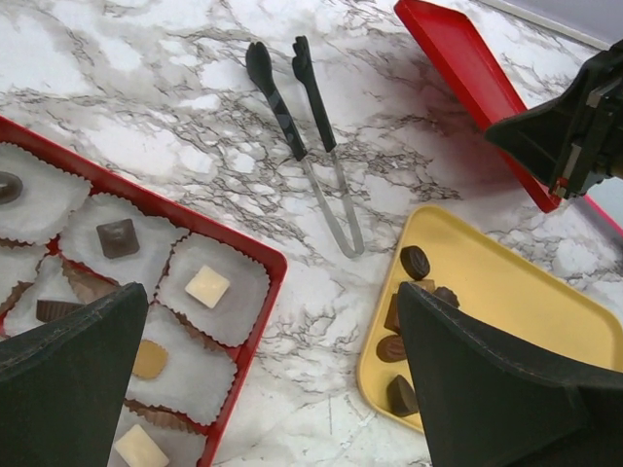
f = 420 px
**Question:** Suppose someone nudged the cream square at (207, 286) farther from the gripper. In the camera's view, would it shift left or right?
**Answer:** Left.

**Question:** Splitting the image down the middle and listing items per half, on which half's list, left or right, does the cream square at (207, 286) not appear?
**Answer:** Right.

